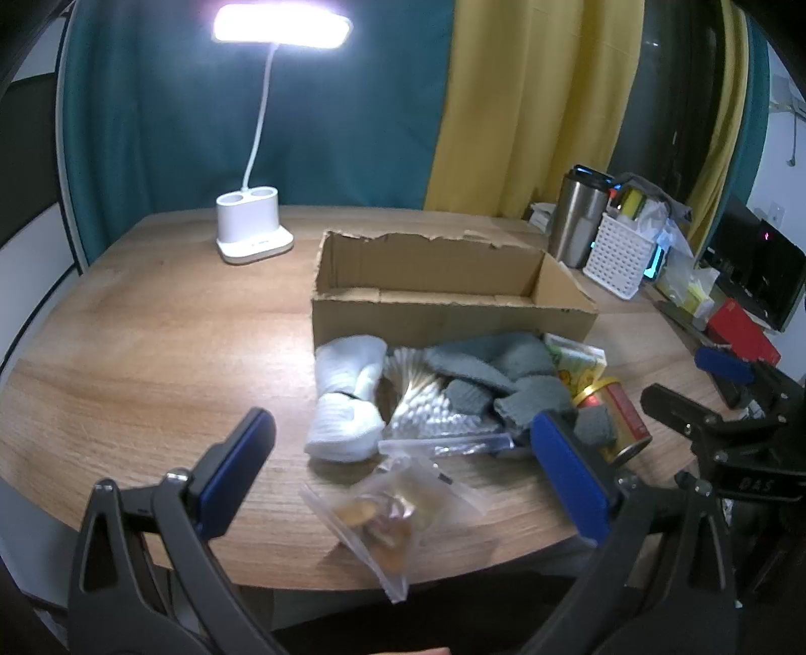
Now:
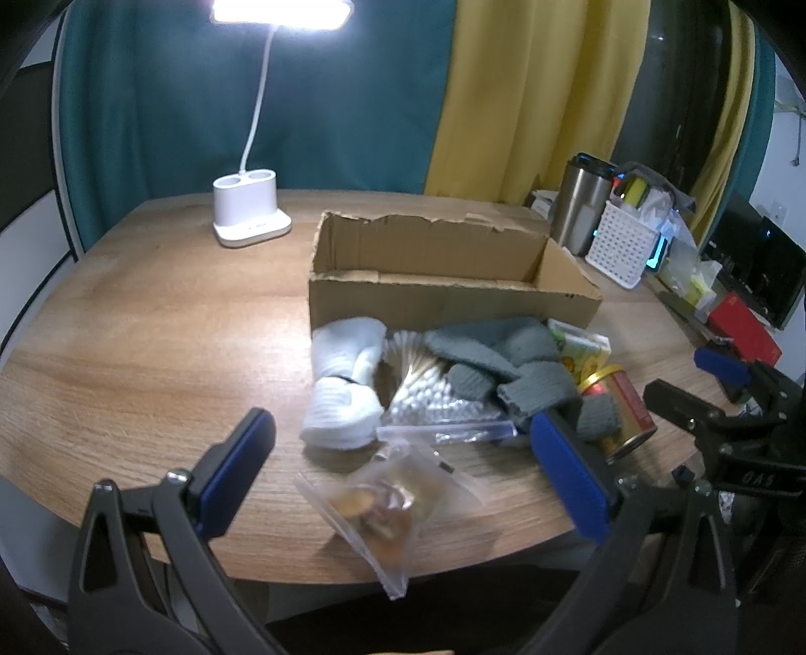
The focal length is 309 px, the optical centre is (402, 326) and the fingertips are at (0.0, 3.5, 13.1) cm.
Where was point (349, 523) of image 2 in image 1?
[353, 532]
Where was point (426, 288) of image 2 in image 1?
[425, 306]
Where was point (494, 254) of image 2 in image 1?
[492, 270]
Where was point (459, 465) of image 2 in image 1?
[458, 476]
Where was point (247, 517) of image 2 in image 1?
[254, 527]
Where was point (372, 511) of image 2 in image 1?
[374, 520]
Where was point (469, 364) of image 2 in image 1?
[467, 379]
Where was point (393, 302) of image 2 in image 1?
[393, 320]
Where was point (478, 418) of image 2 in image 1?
[476, 431]
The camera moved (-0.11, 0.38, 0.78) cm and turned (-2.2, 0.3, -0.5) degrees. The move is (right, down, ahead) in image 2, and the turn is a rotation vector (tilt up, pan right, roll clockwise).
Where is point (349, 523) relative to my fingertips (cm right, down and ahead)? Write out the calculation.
In image 1: (353, 532)
Lens distortion: too large to triangulate
Depth by eye: about 11.4 cm
Right of the camera: about -2.3 cm
Down from the camera: about 8.6 cm
Offset = (right, down, depth) - fingertips = (-2.3, 8.6, 11.4) - (0.0, 3.5, 13.1) = (-2.3, 5.1, -1.7) cm
Between the fingers? no
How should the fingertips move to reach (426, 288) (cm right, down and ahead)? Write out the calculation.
In image 1: (425, 306)
Lens distortion: small
With the camera's turn undone = (425, 306) rotated by (2.2, -0.3, 0.5) degrees = (424, 294)
Parallax in y = 294 - 288 = 6 px, too small to triangulate
Depth by eye: about 20.9 cm
Right of the camera = (x - centre x) * depth / focal length = (426 - 402) * 20.9 / 309 = 1.6 cm
Down from the camera = (y - centre y) * depth / focal length = (288 - 326) * 20.9 / 309 = -2.6 cm
Offset = (right, down, depth) - fingertips = (1.6, -2.6, 20.9) - (0.0, 3.5, 13.1) = (1.6, -6.1, 7.8) cm
Between the fingers? no
